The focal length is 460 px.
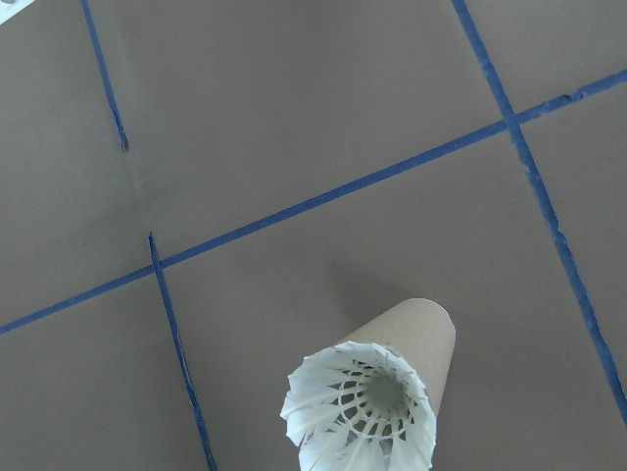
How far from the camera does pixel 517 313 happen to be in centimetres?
39.9

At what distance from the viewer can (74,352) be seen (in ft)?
1.851

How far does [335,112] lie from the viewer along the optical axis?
0.460 meters

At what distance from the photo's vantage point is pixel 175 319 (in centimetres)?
51.7

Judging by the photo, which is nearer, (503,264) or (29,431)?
(503,264)

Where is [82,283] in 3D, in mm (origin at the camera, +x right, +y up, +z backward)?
(-281, -47, -563)

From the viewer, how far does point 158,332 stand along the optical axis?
52.4 cm

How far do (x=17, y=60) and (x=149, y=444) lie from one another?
1.715 ft

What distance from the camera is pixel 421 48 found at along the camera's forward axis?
1.422ft

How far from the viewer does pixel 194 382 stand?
50.6 centimetres

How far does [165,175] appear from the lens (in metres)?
0.527

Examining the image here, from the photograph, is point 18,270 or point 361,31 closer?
point 361,31

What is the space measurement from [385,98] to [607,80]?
0.186m

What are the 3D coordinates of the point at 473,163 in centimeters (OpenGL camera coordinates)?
(14.4, 7.3, -41.5)

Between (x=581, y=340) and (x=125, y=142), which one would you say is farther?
(x=125, y=142)

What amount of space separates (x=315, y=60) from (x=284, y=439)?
386mm

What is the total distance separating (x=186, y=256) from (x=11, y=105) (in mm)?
343

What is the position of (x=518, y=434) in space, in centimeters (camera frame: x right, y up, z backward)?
(17.7, -16.3, -39.6)

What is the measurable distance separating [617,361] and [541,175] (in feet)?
0.541

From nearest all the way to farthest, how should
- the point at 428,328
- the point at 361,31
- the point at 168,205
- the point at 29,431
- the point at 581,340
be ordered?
1. the point at 428,328
2. the point at 581,340
3. the point at 361,31
4. the point at 168,205
5. the point at 29,431

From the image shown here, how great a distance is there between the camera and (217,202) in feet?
1.650

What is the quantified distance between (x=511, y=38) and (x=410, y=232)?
19.1cm

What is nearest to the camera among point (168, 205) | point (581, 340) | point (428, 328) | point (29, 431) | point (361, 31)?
point (428, 328)
